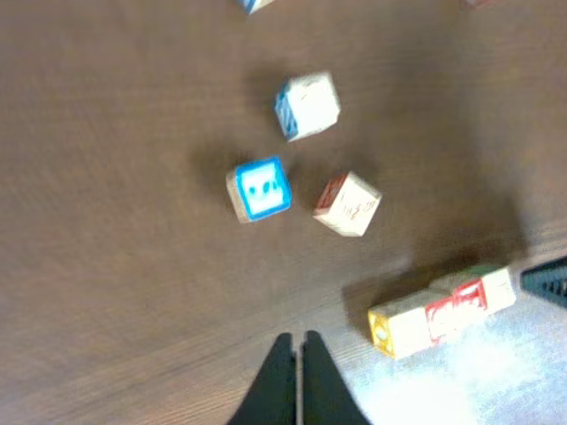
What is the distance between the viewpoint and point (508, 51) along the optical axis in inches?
14.67

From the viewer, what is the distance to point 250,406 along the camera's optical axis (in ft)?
0.208

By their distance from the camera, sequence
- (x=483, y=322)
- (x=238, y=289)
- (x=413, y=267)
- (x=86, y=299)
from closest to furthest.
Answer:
(x=86, y=299), (x=238, y=289), (x=413, y=267), (x=483, y=322)

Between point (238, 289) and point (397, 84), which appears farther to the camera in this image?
point (397, 84)

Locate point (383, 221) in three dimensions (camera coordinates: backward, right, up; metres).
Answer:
(-0.316, 0.081, -0.007)

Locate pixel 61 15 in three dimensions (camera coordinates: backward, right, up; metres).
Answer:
(-0.253, -0.139, 0.124)

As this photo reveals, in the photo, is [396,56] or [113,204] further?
[396,56]

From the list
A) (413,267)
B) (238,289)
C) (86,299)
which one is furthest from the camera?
(413,267)

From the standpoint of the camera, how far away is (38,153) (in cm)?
24.4

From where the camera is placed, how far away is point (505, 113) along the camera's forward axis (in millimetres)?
367

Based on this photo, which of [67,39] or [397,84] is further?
[397,84]

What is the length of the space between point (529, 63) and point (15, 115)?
44.0cm

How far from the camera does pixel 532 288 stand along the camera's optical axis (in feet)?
1.026

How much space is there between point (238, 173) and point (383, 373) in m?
0.195

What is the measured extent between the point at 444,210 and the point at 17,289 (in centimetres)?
31.6

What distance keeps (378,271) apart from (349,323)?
0.047 m

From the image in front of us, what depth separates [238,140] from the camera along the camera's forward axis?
0.283 meters

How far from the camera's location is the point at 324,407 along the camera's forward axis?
62 mm

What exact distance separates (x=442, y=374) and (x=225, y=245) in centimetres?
21.5

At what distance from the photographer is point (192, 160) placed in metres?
0.273

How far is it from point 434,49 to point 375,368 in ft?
0.912

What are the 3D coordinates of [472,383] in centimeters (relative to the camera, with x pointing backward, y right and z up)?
(-33.6, 16.7, -15.0)

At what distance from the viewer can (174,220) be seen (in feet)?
0.874
